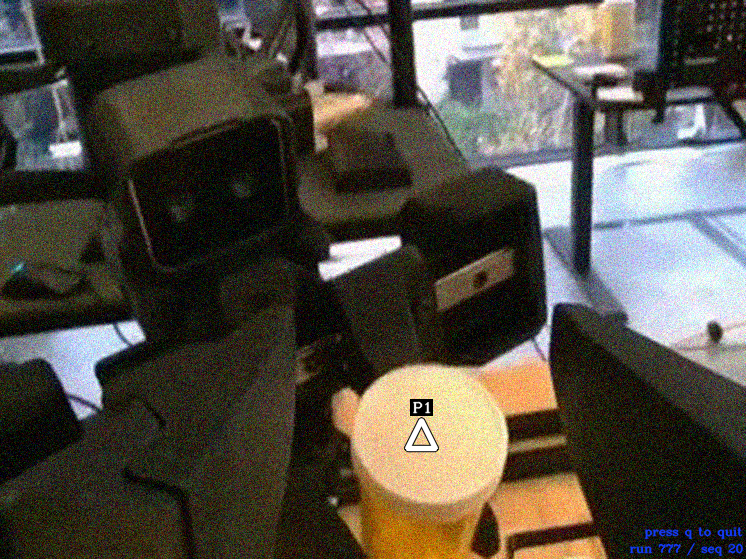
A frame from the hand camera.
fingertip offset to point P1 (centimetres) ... 0.1 left, 2.5 down, 0.8 forward
